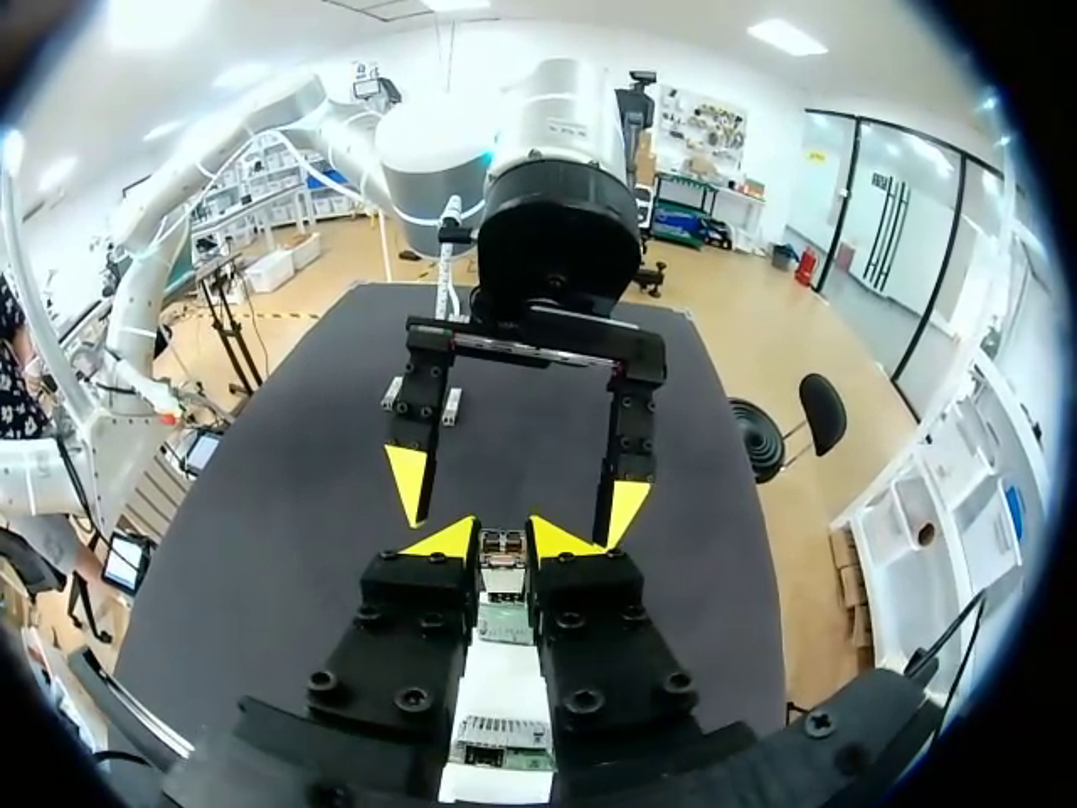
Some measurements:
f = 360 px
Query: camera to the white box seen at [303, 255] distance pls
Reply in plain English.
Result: The distance from the camera to the white box seen at [303, 255] is 269.0 cm.
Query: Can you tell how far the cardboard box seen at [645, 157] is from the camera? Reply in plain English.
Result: The estimated depth of the cardboard box seen at [645, 157] from the camera is 251.1 cm.
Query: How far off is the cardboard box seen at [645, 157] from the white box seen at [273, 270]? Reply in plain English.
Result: The segment joining the white box seen at [273, 270] and the cardboard box seen at [645, 157] has a length of 338.5 cm.
